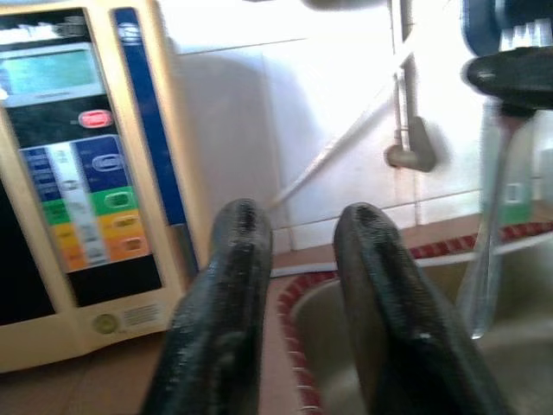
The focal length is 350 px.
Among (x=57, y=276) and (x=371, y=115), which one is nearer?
(x=57, y=276)

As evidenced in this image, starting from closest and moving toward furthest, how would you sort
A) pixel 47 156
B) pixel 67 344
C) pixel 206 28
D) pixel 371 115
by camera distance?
pixel 47 156 < pixel 67 344 < pixel 206 28 < pixel 371 115

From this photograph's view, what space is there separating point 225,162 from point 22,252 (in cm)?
24.7

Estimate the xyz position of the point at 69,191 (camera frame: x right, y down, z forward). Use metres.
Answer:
(-0.161, -0.013, 0.263)

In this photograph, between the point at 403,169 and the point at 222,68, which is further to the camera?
the point at 403,169

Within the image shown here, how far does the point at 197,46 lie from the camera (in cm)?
42.2

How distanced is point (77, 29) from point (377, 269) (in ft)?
0.896

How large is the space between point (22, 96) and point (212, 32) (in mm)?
247

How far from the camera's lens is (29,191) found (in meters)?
0.257

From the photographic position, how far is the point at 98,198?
26.9 centimetres

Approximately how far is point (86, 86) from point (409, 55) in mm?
389

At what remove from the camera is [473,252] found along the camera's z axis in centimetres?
43.5

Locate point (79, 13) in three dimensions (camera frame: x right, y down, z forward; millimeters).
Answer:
(-140, -136, 239)

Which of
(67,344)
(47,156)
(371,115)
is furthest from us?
(371,115)

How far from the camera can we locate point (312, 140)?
46.6 cm

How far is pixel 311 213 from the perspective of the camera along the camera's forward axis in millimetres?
488

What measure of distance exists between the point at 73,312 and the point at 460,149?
0.522 metres

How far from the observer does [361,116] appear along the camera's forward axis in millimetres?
468

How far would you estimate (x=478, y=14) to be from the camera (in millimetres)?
443

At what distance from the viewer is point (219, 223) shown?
85mm

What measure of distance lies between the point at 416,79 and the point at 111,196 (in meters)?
0.415

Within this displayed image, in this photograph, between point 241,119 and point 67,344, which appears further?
point 241,119

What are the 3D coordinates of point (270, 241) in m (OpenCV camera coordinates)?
(-0.002, 0.008, 0.081)
